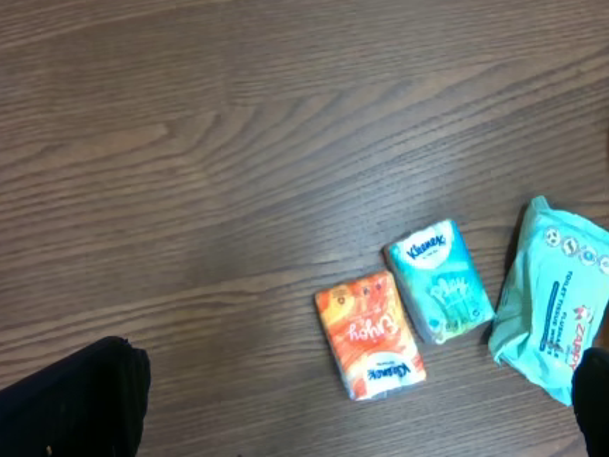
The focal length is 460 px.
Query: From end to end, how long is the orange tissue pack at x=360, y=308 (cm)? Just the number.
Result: 7.2
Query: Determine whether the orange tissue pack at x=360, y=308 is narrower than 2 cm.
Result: No
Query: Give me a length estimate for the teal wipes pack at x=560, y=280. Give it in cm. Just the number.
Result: 11.8
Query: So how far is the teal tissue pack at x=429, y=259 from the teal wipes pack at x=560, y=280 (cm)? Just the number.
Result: 9.5
